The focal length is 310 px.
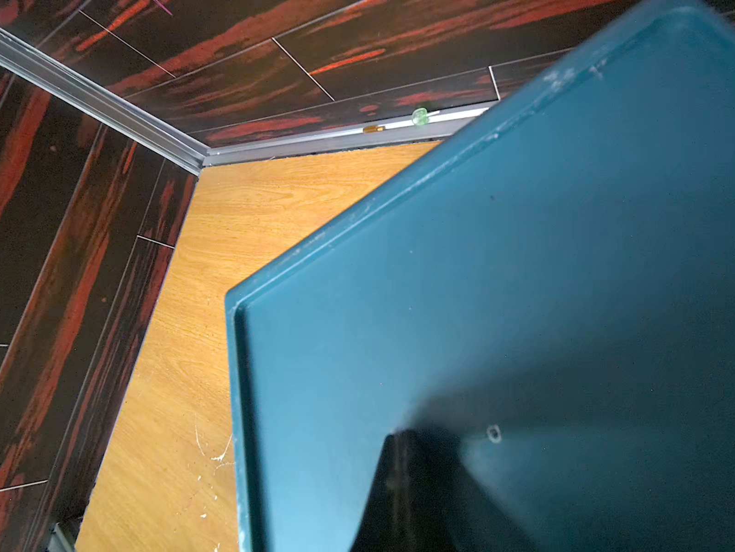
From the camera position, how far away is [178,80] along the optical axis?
49.5 cm

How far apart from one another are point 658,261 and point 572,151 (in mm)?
38

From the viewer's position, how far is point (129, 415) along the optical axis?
1.987 feet

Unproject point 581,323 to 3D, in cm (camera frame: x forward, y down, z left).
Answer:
(7.9, 1.2, -5.8)

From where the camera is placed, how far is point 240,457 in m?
0.126

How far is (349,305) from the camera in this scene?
12.0 cm

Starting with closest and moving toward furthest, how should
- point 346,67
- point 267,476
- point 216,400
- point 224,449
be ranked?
point 267,476 → point 346,67 → point 224,449 → point 216,400

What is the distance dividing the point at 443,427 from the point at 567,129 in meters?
0.094

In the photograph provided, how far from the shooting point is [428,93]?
1.258 ft

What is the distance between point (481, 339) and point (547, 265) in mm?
28

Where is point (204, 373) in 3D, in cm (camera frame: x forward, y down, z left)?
(52.6, 14.9, 26.5)

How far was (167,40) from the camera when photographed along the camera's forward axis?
41.6 centimetres

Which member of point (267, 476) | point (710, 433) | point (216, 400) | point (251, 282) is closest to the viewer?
point (710, 433)

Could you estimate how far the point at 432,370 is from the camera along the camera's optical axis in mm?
97

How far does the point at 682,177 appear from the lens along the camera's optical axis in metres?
0.075

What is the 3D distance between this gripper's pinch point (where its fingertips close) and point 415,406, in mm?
15

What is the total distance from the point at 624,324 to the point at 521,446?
39 mm

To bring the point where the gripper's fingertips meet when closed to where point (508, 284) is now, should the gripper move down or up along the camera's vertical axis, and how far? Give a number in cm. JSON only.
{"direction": "up", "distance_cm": 4.8}

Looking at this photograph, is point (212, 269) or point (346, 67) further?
point (212, 269)

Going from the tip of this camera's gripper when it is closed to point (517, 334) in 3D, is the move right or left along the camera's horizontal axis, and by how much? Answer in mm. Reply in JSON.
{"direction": "right", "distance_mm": 36}

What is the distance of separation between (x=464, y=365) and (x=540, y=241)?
4.2cm

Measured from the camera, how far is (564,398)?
0.252ft

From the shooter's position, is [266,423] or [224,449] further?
[224,449]

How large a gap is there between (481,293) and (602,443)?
0.149 ft

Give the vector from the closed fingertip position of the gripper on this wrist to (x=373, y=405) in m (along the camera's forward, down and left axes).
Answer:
(0.009, -0.010, 0.005)

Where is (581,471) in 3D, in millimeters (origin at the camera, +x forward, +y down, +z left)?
(71, 44, -52)

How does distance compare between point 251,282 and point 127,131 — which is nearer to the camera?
point 251,282
